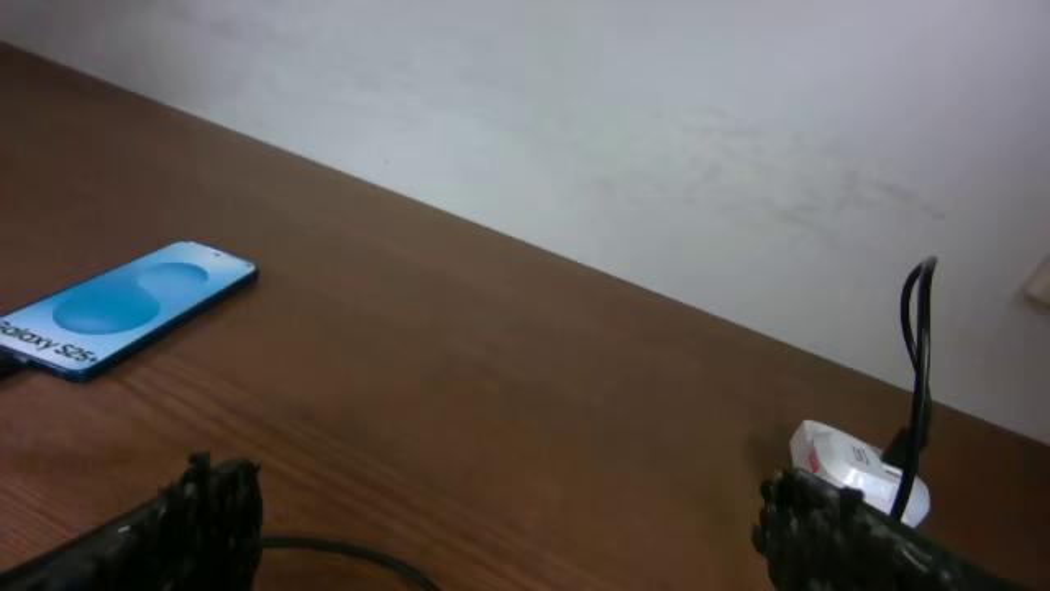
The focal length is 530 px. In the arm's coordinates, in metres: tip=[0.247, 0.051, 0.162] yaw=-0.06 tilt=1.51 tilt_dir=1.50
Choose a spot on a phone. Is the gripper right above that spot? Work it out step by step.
Phone: at (92, 322)
Going straight down, the gripper lands: below the image
Error right in the image: about -0.235 m
Error up in the image: about 0.213 m
Image right, in the arm's axes = (cos(yaw), sin(yaw)) = (cos(-0.06), sin(-0.06)) = (0.998, -0.060)
Image up, in the arm's axes = (-sin(yaw), cos(yaw)) = (0.060, 0.998)
Move = error right * image right + error up * image up = -0.235 * (0.998, -0.060) + 0.213 * (0.060, 0.998) = (-0.222, 0.227) m
New position = tip + move = (0.247, 0.051) + (-0.222, 0.227) = (0.025, 0.278) m
Distance to move = sqrt((-0.222)^2 + 0.227^2) = 0.318 m
Lined up (within 0.02 m)? 0.318 >= 0.02, so no
